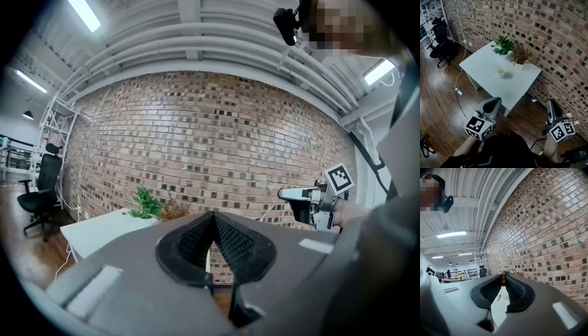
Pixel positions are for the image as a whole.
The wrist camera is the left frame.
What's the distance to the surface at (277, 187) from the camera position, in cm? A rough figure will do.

Around 77 cm

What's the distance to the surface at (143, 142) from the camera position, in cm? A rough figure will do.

Around 78 cm

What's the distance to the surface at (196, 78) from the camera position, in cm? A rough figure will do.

Around 89 cm

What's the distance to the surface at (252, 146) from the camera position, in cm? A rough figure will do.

Around 81 cm

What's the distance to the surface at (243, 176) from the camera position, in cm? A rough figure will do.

Around 77 cm

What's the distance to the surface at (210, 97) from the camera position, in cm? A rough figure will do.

Around 86 cm

